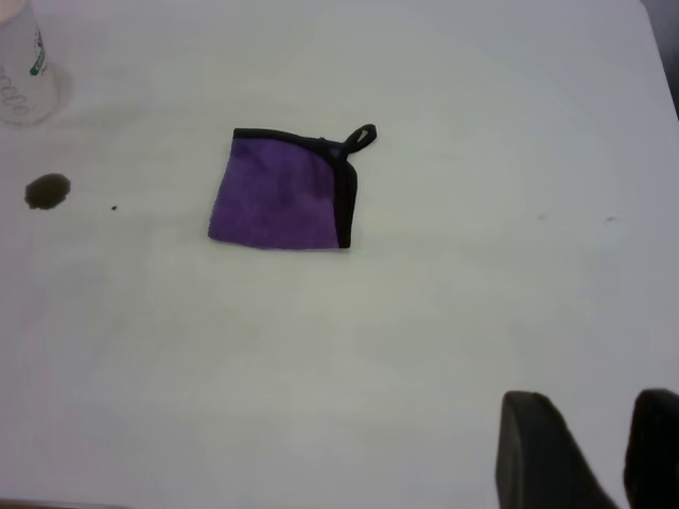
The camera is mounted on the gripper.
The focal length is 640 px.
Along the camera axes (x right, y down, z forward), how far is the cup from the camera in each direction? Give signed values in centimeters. -27.5, -14.5, 58.9
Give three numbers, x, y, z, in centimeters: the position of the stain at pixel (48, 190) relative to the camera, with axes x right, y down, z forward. -24.9, -6.1, 56.9
